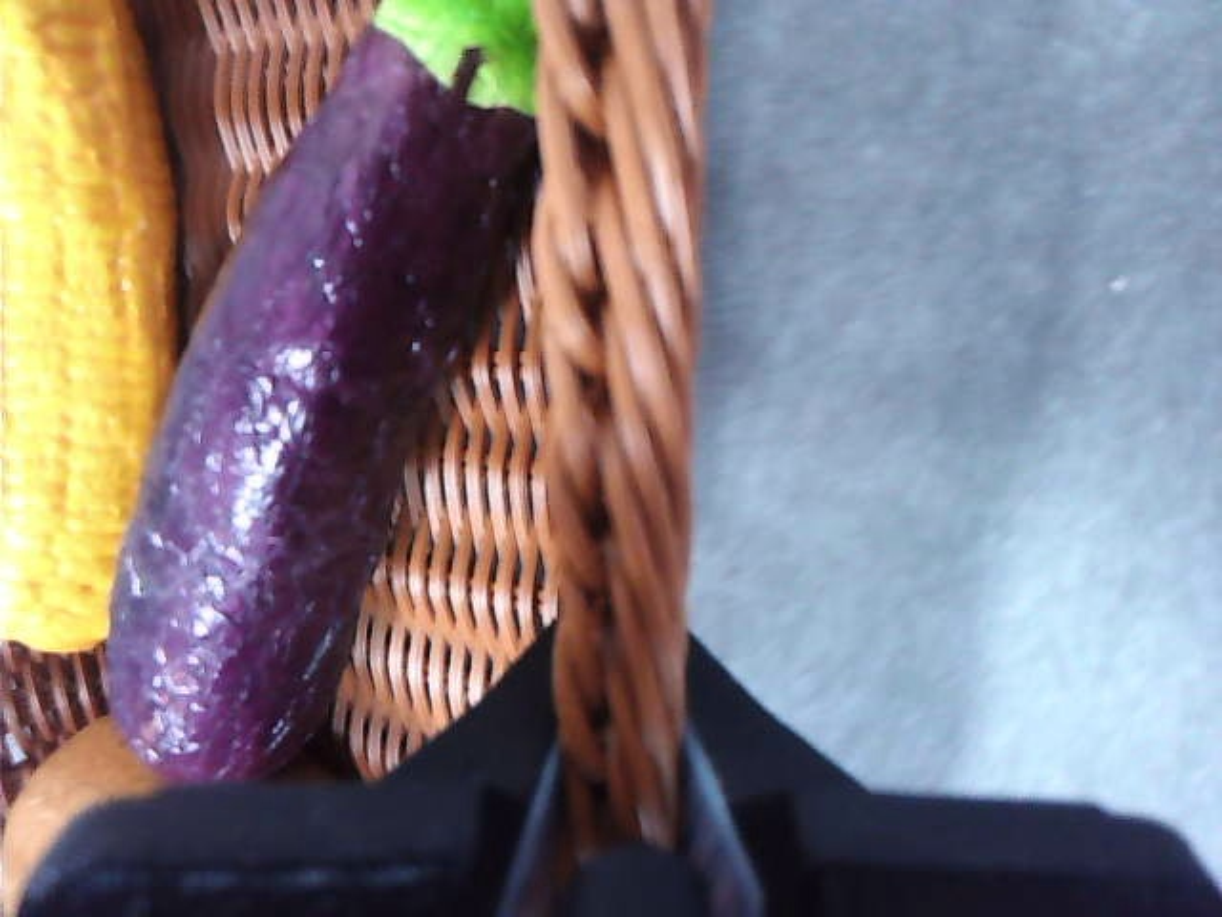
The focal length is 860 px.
**Question:** In the image, going from the bumpy yellow vegetable to the wicker basket seen at (464, 591), is the direction up or down?
**Answer:** down

**Question:** Considering only the vertical axis of the image, is the wicker basket seen at (464, 591) down or up from the purple eggplant?
**Answer:** down

**Question:** For the bumpy yellow vegetable to end up at the purple eggplant, does it shift right or left?
**Answer:** right

